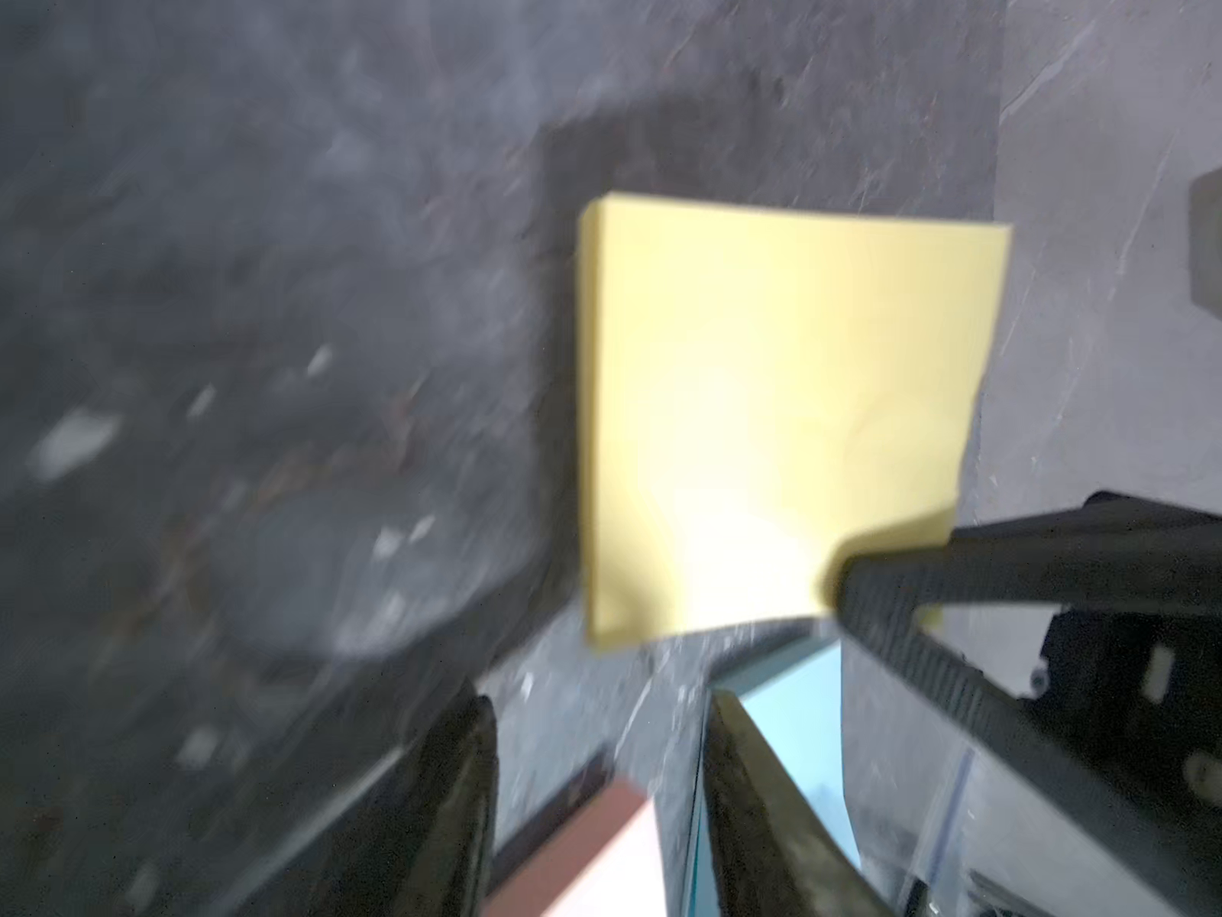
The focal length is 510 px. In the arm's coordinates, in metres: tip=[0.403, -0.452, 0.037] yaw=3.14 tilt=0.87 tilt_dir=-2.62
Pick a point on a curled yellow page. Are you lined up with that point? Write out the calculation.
Curled yellow page: pixel (781, 358)
Where the gripper would land if lowered straight down: (551, 698)
Gap right in the image ≈ 0.022 m
Gap up in the image ≈ 0.064 m
Image right, in the arm's axes = (cos(yaw), sin(yaw)) = (cos(3.14), sin(3.14)) = (-1.000, 0.002)
Image up, in the arm's axes = (-sin(yaw), cos(yaw)) = (-0.002, -1.000)
Move = gap right × image right + gap up × image up = 0.022 × (-1.000, 0.002) + 0.064 × (-0.002, -1.000) = (-0.022, -0.064) m
New position = tip + move = (0.403, -0.452) + (-0.022, -0.064) = (0.381, -0.516) m
Length of the move = √((-0.022)² + (-0.064)²) = 0.068 m
Lined up (within 0.02 m)? 0.068 ≥ 0.02, so no
